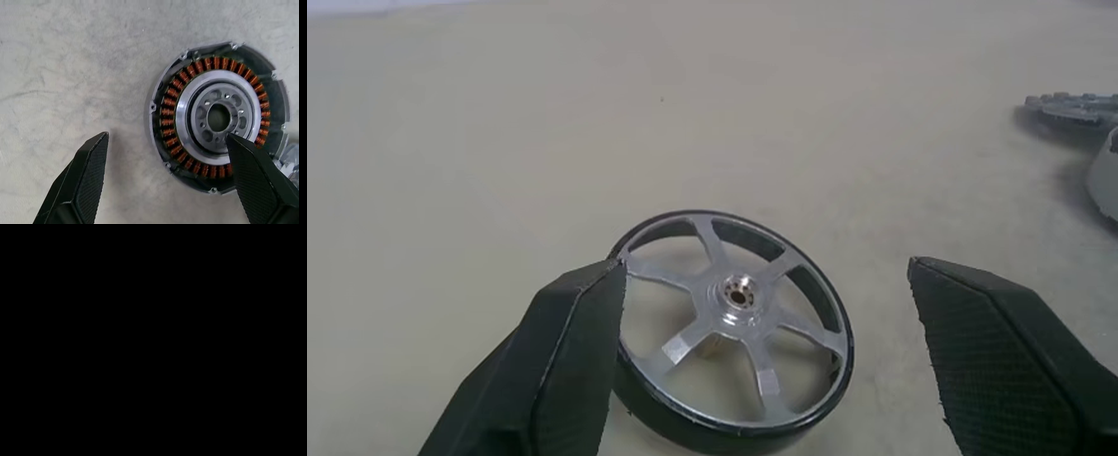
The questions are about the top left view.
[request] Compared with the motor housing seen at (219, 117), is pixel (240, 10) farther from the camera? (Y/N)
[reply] Y
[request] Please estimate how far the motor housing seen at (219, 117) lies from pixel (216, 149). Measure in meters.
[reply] approx 0.020m
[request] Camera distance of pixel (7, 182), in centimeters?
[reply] Around 10.8cm.
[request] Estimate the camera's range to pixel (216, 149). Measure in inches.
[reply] Roughly 4.4in.
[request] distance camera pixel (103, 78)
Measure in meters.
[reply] Roughly 0.120m.
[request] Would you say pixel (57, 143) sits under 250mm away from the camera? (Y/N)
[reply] Y
